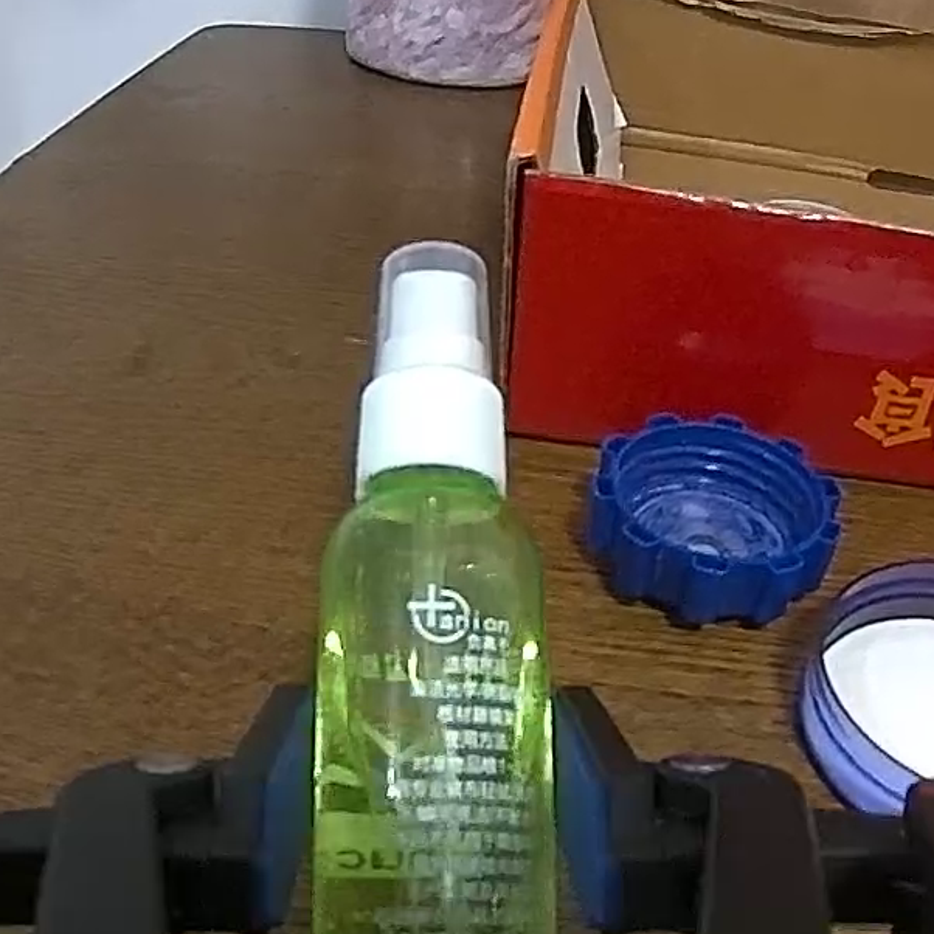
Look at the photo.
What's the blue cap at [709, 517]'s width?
~5.3 centimeters

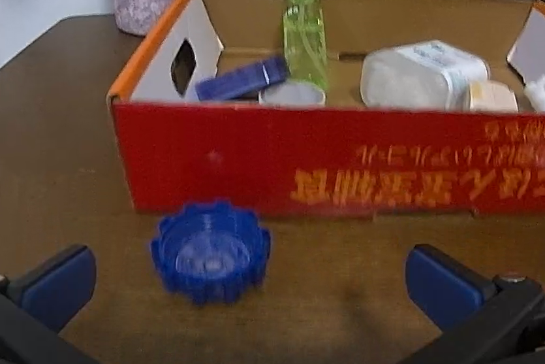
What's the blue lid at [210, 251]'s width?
~5.2 centimeters

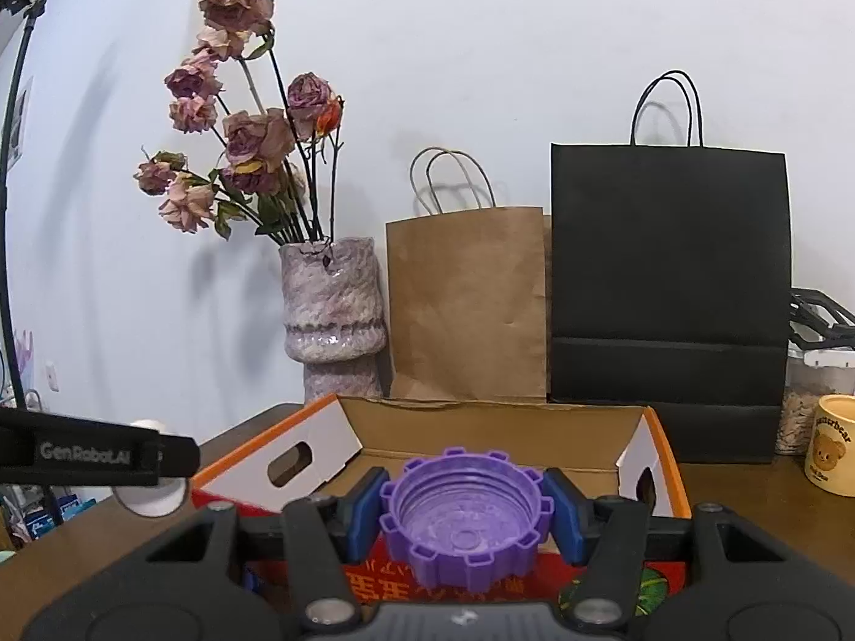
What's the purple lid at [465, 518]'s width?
~4.5 centimeters

